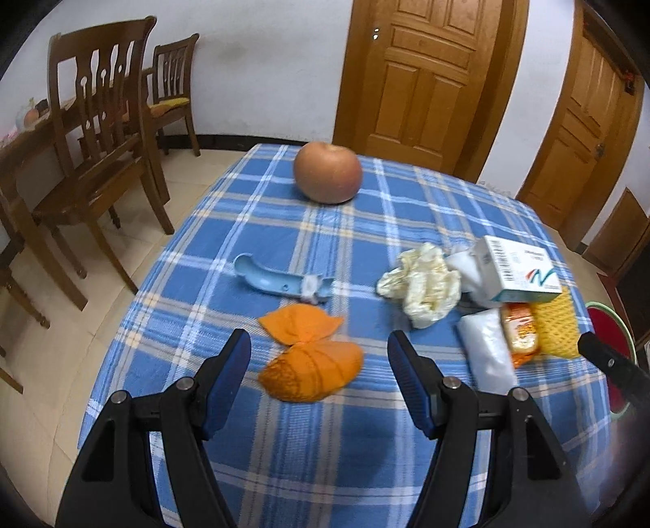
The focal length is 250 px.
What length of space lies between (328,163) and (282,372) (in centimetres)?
19.2

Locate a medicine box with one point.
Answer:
(516, 269)

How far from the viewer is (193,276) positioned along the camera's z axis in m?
0.188

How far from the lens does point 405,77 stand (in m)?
1.164

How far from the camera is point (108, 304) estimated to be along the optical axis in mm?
744

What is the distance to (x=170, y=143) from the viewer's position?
1544 mm

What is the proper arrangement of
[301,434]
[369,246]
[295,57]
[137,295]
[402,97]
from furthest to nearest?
[402,97]
[295,57]
[369,246]
[137,295]
[301,434]

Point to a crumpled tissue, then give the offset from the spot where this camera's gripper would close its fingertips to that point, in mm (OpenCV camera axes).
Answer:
(422, 284), offset (67, -24, 27)

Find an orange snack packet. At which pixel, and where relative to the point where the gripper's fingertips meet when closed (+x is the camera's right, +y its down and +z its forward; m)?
(520,333), offset (0.166, 0.019, 0.025)

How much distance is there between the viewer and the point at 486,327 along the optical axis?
153mm

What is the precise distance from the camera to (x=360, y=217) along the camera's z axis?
259mm

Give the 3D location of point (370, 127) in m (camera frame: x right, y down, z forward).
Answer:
(0.328, -0.962, 1.485)

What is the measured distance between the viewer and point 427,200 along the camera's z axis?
0.987 ft

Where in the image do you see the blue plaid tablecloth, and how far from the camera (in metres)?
(325, 455), 0.115 metres

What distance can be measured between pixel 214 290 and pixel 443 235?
238mm

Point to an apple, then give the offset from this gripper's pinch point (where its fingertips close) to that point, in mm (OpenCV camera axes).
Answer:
[327,172], offset (5, -129, 101)

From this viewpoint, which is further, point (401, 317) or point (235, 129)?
point (235, 129)

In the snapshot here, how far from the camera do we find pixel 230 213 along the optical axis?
9.62 inches

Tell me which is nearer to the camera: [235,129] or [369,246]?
[369,246]

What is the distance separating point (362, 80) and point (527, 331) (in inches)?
64.67

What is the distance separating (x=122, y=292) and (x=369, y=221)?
104.2cm

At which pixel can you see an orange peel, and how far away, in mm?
[310,367], 129 mm

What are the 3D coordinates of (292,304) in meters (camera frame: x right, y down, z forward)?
(-0.021, 0.024, 0.171)
